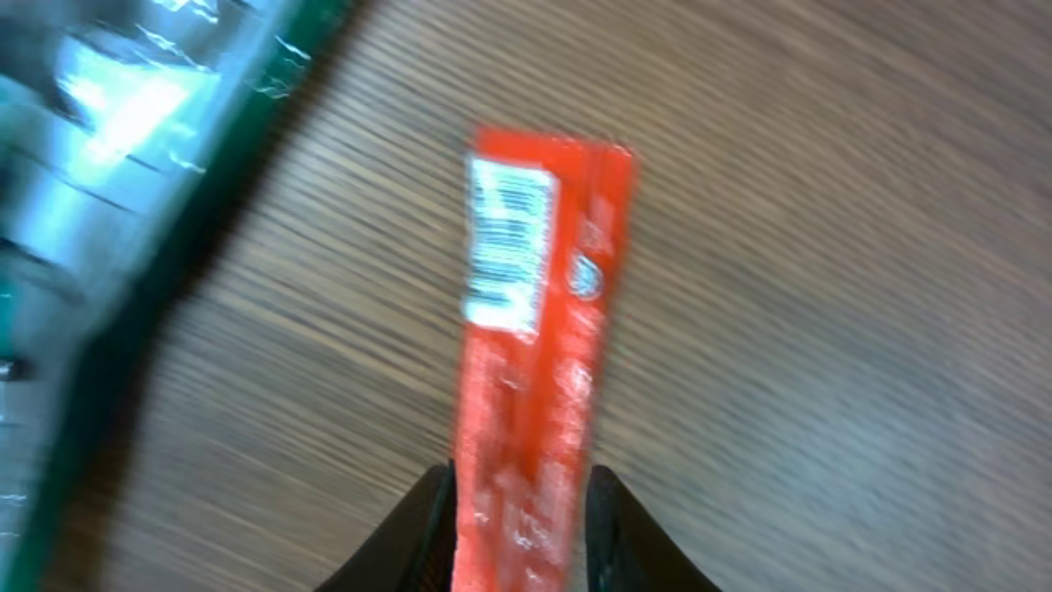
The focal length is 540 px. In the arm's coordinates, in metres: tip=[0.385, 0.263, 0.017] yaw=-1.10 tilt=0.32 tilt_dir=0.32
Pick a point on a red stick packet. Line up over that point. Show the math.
Red stick packet: at (549, 191)
Spot straight below the gripper: (515, 443)
Error right in the picture ≈ 0.007 m
Error up in the picture ≈ 0.054 m
Picture right, in the arm's axes = (cos(yaw), sin(yaw)) = (cos(-1.10), sin(-1.10)) = (0.454, -0.891)
Picture up, in the arm's axes = (-sin(yaw), cos(yaw)) = (0.891, 0.454)
Move = error right × picture right + error up × picture up = 0.007 × (0.454, -0.891) + 0.054 × (0.891, 0.454) = (0.051, 0.018) m
New position = tip + move = (0.385, 0.263) + (0.051, 0.018) = (0.436, 0.281) m
Distance to move = √(0.051² + 0.018²) = 0.054 m
Lined up to begin with (within 0.02 m)? 0.054 ≥ 0.02, so no
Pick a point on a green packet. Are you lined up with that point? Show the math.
Green packet: at (148, 87)
Spot straight below the gripper: (515, 443)
Error right in the picture ≈ -0.067 m
Error up in the picture ≈ 0.071 m
Picture right, in the arm's axes = (cos(yaw), sin(yaw)) = (cos(-1.10), sin(-1.10)) = (0.454, -0.891)
Picture up, in the arm's axes = (-sin(yaw), cos(yaw)) = (0.891, 0.454)
Move = error right × picture right + error up × picture up = -0.067 × (0.454, -0.891) + 0.071 × (0.891, 0.454) = (0.033, 0.092) m
New position = tip + move = (0.385, 0.263) + (0.033, 0.092) = (0.418, 0.355) m
Distance to move = √(0.033² + 0.092²) = 0.098 m
Lined up (within 0.02 m)? 0.098 ≥ 0.02, so no
